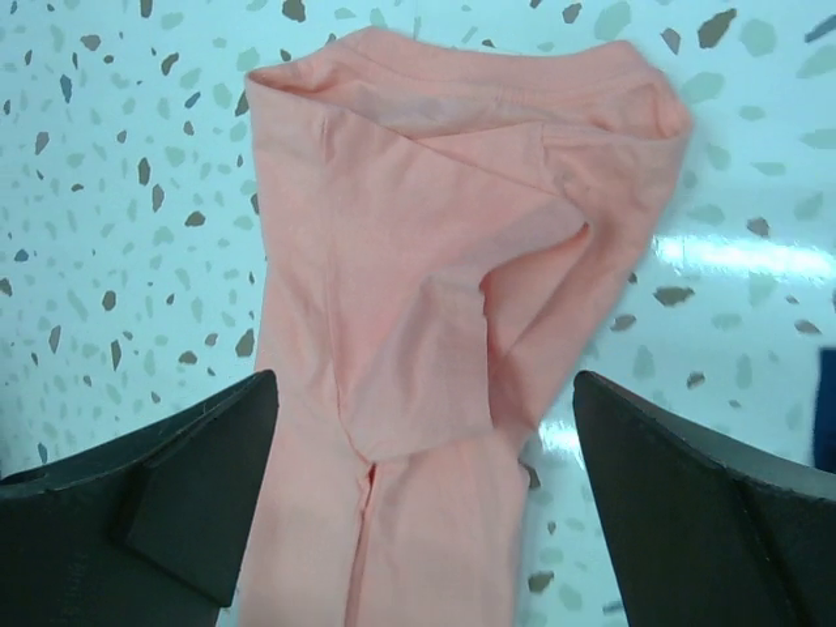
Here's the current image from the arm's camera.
In which direction and by how much should the end effector translate sideways to align with the pink cloth near 463,203, in centimeters?
Answer:
2.2 centimetres to the right.
How far should I advance the hand so its fingertips are level with the pink cloth near 463,203, in centimeters?
Answer:
16.7 centimetres.
